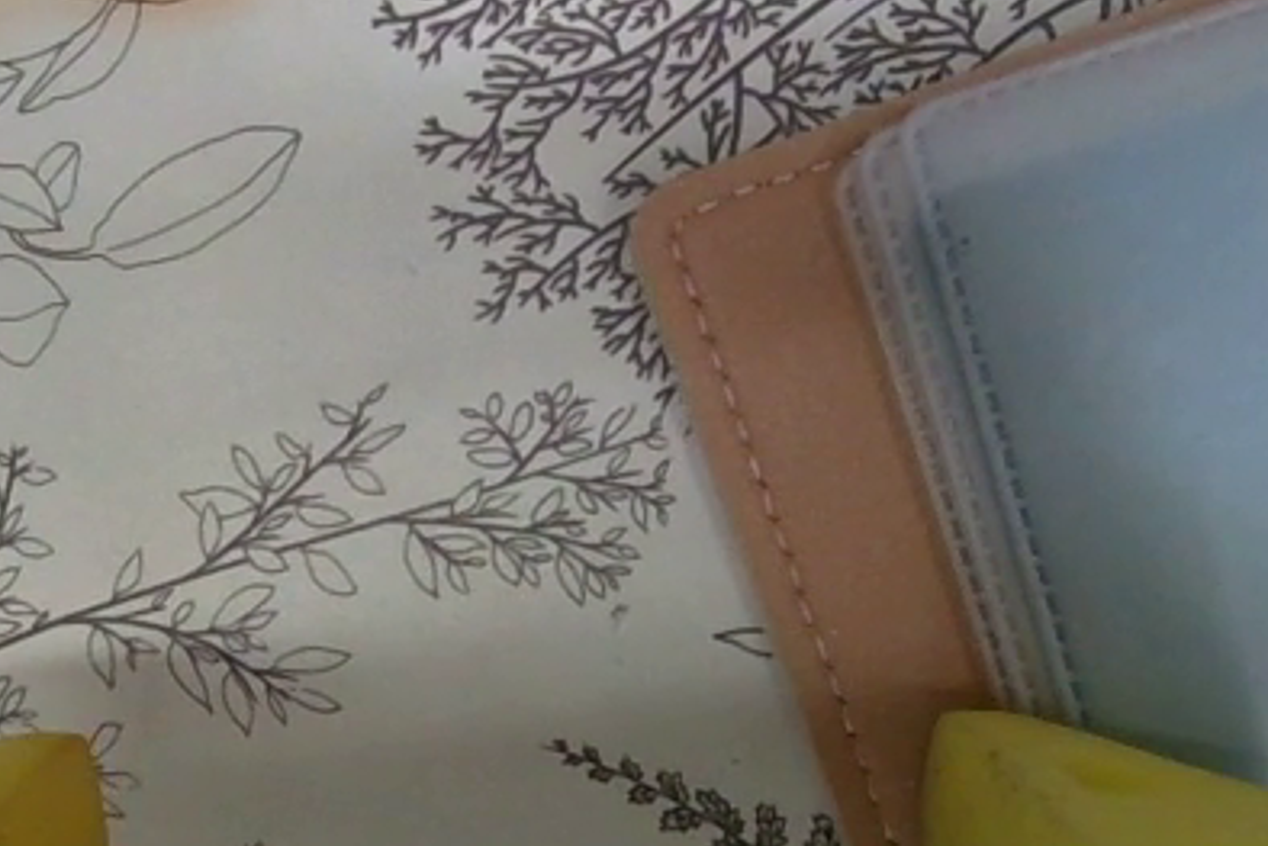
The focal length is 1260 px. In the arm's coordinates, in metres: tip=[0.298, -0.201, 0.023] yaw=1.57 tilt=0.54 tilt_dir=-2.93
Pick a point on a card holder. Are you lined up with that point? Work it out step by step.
Card holder: at (1121, 426)
Where the gripper would land: (524, 756)
Gap right in the picture ≈ 0.044 m
Gap up in the picture ≈ 0.026 m
Picture right, in the arm's axes = (cos(yaw), sin(yaw)) = (cos(1.57), sin(1.57)) = (0.001, 1.000)
Picture up, in the arm's axes = (-sin(yaw), cos(yaw)) = (-1.000, 0.001)
Move = gap right × picture right + gap up × picture up = 0.044 × (0.001, 1.000) + 0.026 × (-1.000, 0.001) = (-0.026, 0.044) m
New position = tip + move = (0.298, -0.201) + (-0.026, 0.044) = (0.272, -0.157) m
Distance to move = √((-0.026)² + 0.044²) = 0.051 m
Lined up (within 0.02 m)? 0.051 ≥ 0.02, so no
